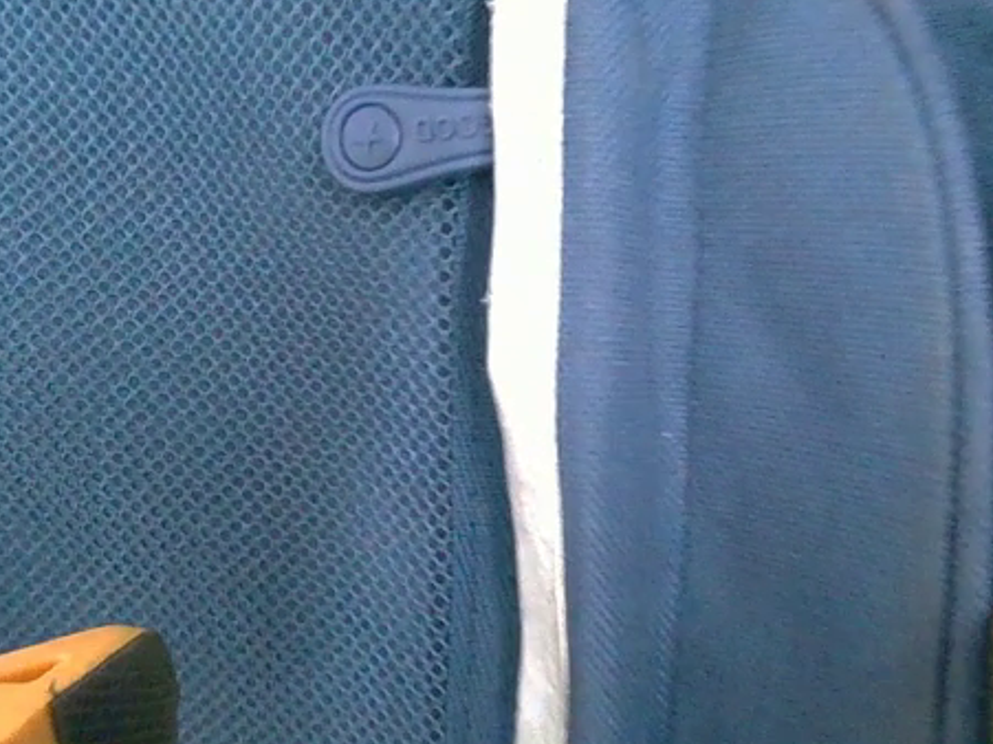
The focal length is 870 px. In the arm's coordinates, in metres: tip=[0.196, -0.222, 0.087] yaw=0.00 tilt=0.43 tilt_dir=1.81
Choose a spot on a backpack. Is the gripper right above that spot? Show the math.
Backpack: at (551, 289)
Going straight down, the gripper lands at: (580, 640)
Offset right in the image ≈ -0.004 m
Offset up in the image ≈ 0.041 m
Image right, in the arm's axes = (cos(yaw), sin(yaw)) = (cos(0.00), sin(0.00)) = (1.000, 0.000)
Image up, in the arm's axes = (-sin(yaw), cos(yaw)) = (0.000, 1.000)
Move = offset right * image right + offset up * image up = -0.004 * (1.000, 0.000) + 0.041 * (0.000, 1.000) = (-0.004, 0.041) m
Target = tip + move = (0.196, -0.222) + (-0.004, 0.041) = (0.192, -0.181) m
Distance to move = sqrt((-0.004)^2 + 0.041^2) = 0.041 m
Lined up (within 0.02 m)? 0.041 >= 0.02, so no
